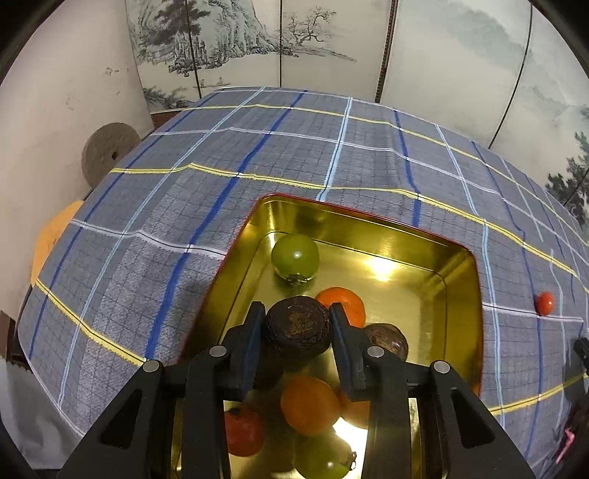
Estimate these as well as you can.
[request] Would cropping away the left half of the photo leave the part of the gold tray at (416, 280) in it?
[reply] Yes
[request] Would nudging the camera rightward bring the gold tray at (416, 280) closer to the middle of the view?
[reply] Yes
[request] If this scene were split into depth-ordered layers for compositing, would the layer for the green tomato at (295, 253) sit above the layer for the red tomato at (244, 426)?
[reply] No
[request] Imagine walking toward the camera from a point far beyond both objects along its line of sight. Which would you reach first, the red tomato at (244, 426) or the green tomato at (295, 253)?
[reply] The green tomato
